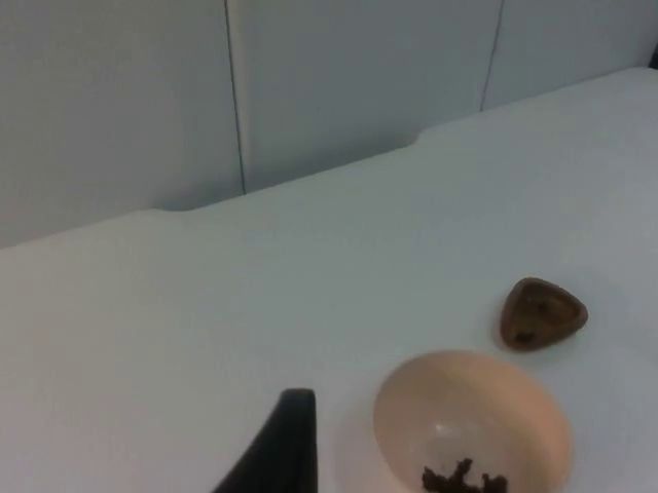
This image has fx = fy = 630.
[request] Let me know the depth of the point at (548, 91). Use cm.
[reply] 104.8 centimeters
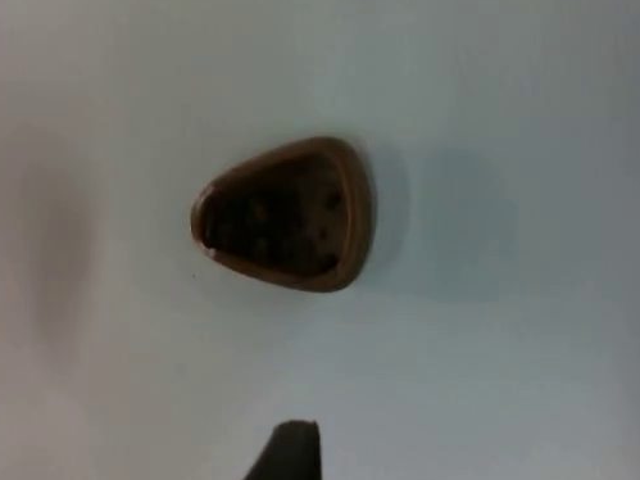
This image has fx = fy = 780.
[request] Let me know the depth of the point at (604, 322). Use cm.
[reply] 35.5 centimeters
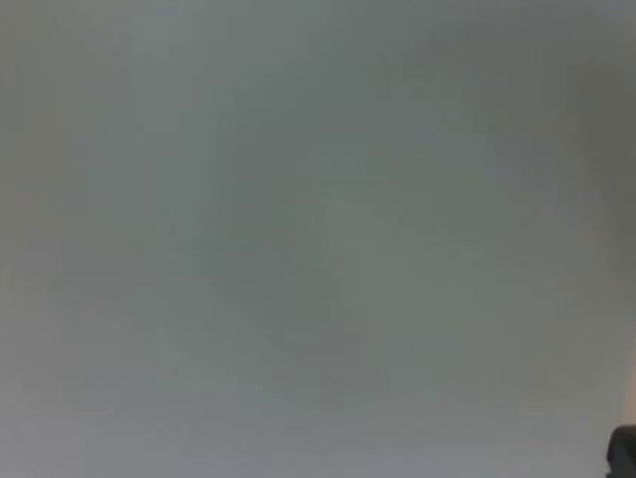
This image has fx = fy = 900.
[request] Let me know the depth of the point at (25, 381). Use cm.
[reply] 24.5 centimeters
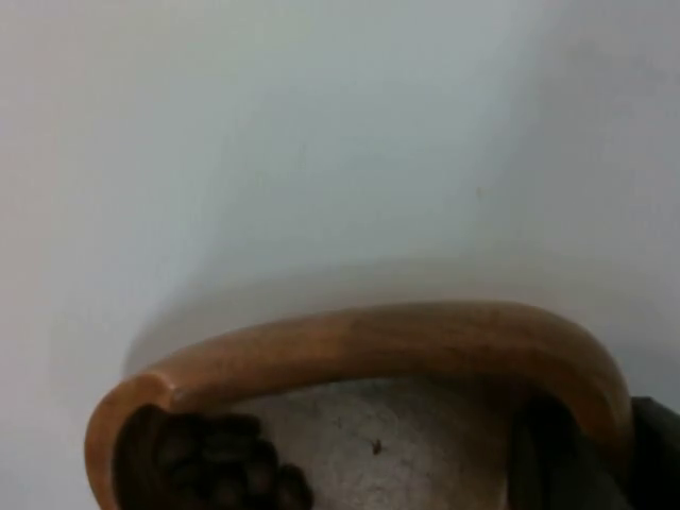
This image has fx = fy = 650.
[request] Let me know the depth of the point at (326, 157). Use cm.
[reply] 12.9 centimeters
